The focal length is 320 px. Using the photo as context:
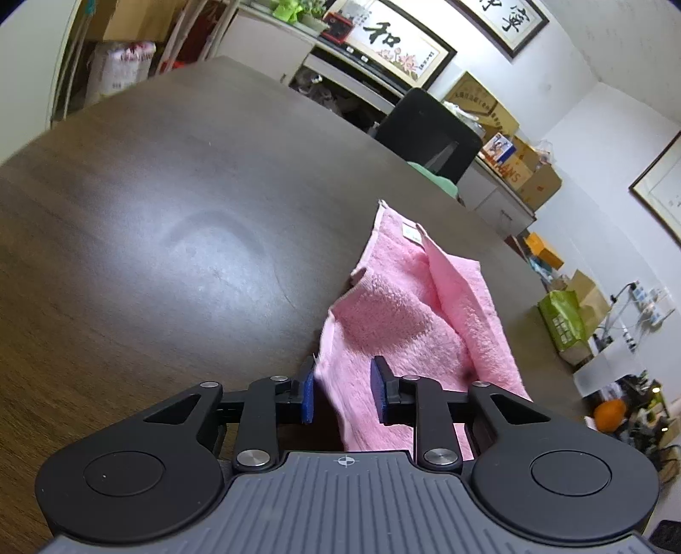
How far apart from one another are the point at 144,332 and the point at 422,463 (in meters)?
0.138

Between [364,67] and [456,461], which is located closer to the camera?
[456,461]

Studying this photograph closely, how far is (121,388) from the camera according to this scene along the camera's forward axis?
11.1 cm

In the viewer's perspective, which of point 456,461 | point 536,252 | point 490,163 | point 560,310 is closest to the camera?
point 456,461

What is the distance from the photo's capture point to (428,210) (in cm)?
50.8

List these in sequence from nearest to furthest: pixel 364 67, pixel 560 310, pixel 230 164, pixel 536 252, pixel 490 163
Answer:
pixel 230 164 < pixel 560 310 < pixel 364 67 < pixel 536 252 < pixel 490 163

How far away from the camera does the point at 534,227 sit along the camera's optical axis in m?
1.848

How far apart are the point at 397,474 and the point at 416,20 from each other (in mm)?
2259

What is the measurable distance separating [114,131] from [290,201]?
178 millimetres

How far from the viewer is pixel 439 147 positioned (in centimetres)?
134.8

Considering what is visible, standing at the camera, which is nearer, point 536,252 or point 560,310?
point 560,310

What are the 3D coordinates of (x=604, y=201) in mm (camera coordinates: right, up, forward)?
(1522, 520, 1392)

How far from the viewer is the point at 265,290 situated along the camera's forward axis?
199mm

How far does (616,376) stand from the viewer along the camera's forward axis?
44.4 cm

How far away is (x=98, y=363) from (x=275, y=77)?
156.4 cm

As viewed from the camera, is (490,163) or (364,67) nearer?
(364,67)

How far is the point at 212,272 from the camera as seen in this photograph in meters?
0.181

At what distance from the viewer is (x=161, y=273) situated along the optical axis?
0.517ft

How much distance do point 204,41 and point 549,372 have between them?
6.192 feet

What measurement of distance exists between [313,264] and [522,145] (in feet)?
7.114

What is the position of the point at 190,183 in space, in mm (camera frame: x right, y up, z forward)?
(-122, 81, 214)

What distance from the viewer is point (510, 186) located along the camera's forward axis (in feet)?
5.881

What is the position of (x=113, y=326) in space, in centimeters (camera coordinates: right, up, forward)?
(-11.5, -1.8, 12.3)
